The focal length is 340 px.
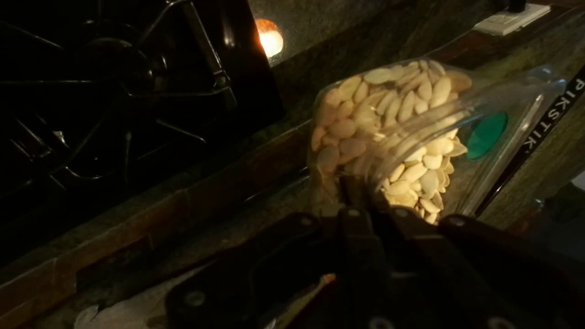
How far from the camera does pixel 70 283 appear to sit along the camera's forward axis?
437 millimetres

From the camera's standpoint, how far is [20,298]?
0.443 metres

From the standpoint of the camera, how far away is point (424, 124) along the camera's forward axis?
0.535ft

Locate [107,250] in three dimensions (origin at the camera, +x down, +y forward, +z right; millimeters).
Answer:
(117, 461, -257)

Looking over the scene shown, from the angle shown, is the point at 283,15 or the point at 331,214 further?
the point at 283,15

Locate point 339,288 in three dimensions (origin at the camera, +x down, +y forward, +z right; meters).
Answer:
(0.033, 0.090, 0.012)

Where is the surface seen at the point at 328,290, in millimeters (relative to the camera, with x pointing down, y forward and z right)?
(34, 91, 9)

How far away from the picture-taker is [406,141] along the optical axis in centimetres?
16.1

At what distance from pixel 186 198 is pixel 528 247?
1.520 feet

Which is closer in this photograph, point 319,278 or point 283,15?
point 319,278

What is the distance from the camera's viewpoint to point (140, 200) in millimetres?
487

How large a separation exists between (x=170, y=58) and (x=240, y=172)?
0.653 ft

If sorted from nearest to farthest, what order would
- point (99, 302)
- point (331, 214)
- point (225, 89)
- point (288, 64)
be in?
point (331, 214) < point (99, 302) < point (225, 89) < point (288, 64)

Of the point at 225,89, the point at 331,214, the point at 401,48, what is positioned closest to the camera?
the point at 331,214

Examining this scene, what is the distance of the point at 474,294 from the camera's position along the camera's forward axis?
7.7 cm

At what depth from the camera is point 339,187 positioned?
16.0cm

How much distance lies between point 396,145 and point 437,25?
1.668ft

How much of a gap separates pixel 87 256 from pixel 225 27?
359 millimetres

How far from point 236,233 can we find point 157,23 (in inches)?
9.26

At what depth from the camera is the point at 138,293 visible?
347 mm

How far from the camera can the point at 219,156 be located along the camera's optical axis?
499 millimetres

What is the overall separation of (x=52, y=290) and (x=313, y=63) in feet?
1.540

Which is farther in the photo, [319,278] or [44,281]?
[44,281]
